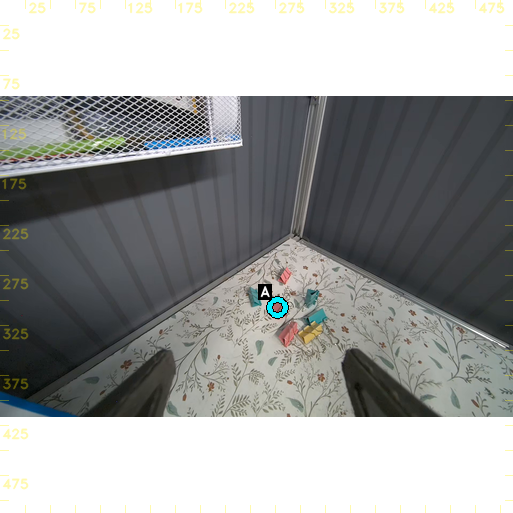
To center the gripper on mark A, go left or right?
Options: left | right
right
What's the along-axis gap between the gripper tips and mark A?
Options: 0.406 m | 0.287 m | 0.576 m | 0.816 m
0.287 m
